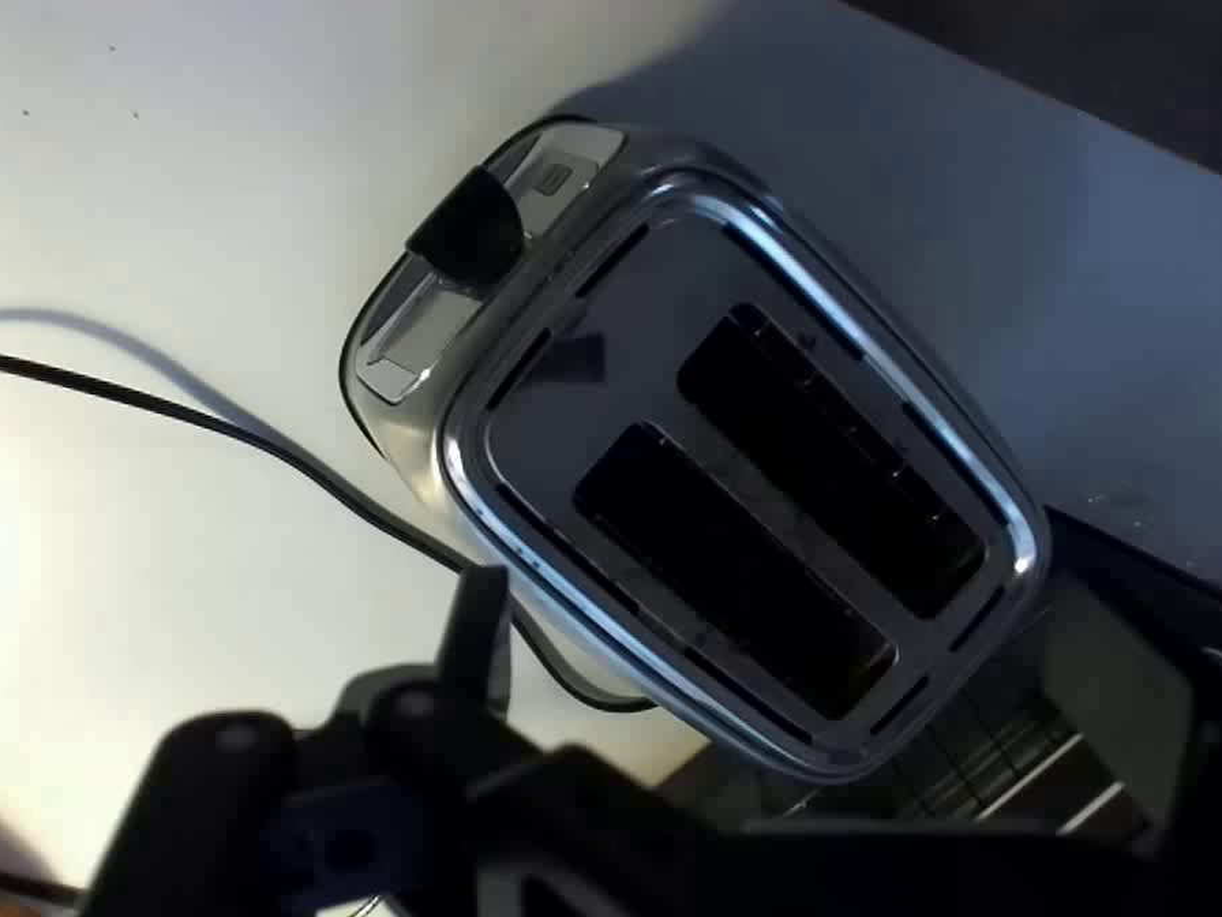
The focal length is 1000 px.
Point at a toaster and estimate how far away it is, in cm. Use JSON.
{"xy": [644, 390], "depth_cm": 31.7}
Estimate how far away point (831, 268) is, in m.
0.321
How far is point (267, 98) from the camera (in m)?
0.424
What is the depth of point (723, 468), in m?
0.332
